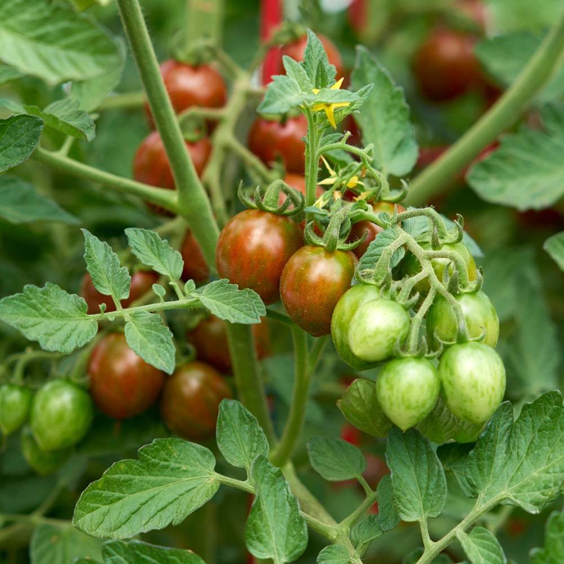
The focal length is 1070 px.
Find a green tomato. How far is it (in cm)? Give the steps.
Position in the image: (472, 381)
Edge pixels: (467, 343), (477, 424)
Apparent span = sqrt((477 - 467)^2 + (424 - 343)^2) = 82 px
Actual span ≈ 3.2 cm
Depth = focal length * actual span / apparent span = 1070 * 3.2 / 82 = 41.8 cm
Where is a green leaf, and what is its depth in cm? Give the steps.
Position in the image: (148, 490)
Edge pixels: (74, 523), (215, 460)
Apparent span = sqrt((215 - 74)^2 + (523 - 460)^2) = 154 px
Actual span ≈ 6.6 cm
Depth = focal length * actual span / apparent span = 1070 * 6.6 / 154 = 45.9 cm
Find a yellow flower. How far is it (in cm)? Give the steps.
Position in the image: (330, 106)
Edge pixels: (329, 122), (338, 80)
Apparent span = sqrt((338 - 329)^2 + (122 - 80)^2) = 43 px
Actual span ≈ 1.8 cm
Depth = focal length * actual span / apparent span = 1070 * 1.8 / 43 = 44.8 cm
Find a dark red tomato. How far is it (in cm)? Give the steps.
Position in the image: (257, 250)
Edge pixels: (240, 287), (273, 213)
Apparent span = sqrt((273 - 240)^2 + (287 - 213)^2) = 81 px
Actual span ≈ 3.7 cm
Depth = focal length * actual span / apparent span = 1070 * 3.7 / 81 = 48.9 cm
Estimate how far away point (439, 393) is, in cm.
42.8
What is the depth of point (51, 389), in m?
0.58
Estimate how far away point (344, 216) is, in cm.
45.0
